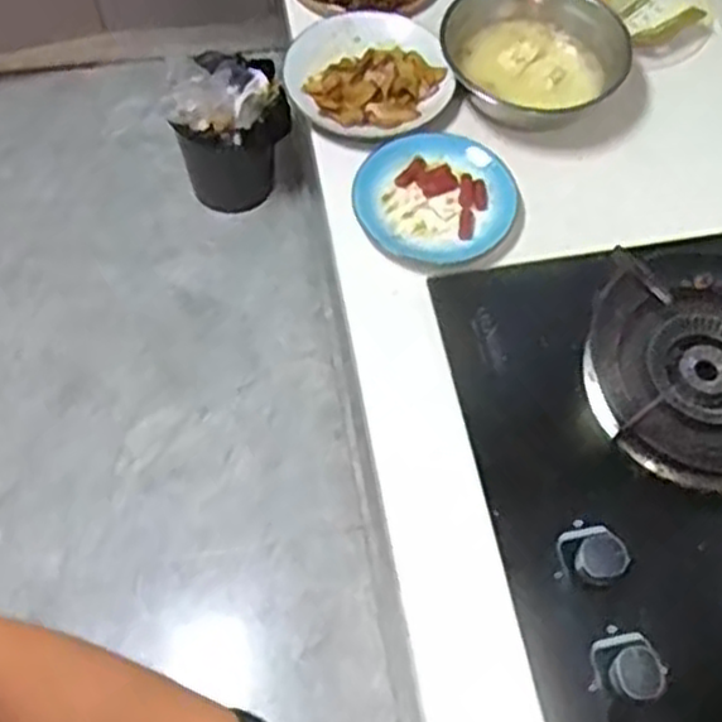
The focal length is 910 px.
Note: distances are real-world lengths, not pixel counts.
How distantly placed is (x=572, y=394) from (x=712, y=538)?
0.18 m

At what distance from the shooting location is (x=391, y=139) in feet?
3.30

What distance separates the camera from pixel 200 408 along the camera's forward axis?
5.863ft

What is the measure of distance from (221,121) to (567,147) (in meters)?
0.91

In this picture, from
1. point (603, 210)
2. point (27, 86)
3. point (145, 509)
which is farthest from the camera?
point (27, 86)

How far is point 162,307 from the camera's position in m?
1.92

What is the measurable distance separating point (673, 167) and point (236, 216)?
114.0 centimetres

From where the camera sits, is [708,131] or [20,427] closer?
[708,131]

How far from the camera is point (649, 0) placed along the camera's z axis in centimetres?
116.9

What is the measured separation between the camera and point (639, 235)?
100.3 cm

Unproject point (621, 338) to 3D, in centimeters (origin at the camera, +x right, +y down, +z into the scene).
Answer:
(25.8, -2.2, 88.7)

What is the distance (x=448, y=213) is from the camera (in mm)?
988

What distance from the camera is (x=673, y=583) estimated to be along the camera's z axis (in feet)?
2.59

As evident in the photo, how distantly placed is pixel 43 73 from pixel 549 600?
1972 mm

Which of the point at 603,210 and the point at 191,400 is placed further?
the point at 191,400

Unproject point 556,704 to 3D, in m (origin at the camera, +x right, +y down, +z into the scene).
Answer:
(0.162, 0.285, 0.756)

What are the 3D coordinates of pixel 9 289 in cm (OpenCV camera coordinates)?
(-70.8, -14.5, 186.3)

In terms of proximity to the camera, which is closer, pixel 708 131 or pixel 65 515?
pixel 708 131

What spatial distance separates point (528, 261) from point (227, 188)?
43.63 inches

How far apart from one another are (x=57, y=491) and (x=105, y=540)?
13.7 cm

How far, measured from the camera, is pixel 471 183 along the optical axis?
998 millimetres

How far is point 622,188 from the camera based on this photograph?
105.1cm

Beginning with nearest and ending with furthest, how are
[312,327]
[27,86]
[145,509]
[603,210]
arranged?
[603,210], [145,509], [312,327], [27,86]
